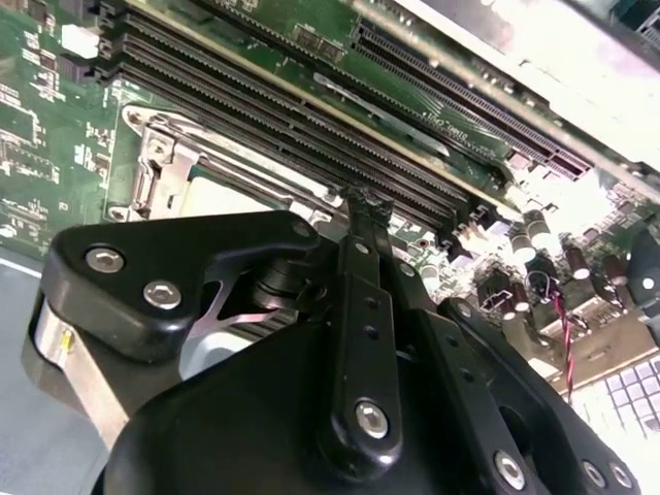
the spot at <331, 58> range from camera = 13 centimetres
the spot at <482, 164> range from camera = 15 centimetres
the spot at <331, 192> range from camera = 16 centimetres
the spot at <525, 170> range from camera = 15 centimetres
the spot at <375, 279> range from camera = 11 centimetres
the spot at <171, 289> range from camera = 7 centimetres
